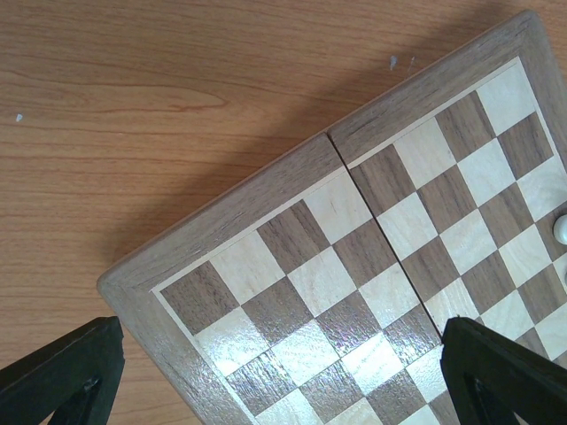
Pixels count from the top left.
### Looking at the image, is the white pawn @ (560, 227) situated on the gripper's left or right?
Right.

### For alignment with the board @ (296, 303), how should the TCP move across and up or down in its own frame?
Right by 0.8 cm, down by 5.4 cm.

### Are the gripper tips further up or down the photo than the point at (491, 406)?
Up.

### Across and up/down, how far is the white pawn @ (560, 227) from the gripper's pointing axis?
Right by 17.3 cm, down by 2.6 cm.

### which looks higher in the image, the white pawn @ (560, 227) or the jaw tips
The white pawn @ (560, 227).

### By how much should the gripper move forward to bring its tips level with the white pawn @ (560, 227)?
Approximately 11.9 cm.

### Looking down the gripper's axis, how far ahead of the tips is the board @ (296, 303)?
Approximately 8.2 cm.

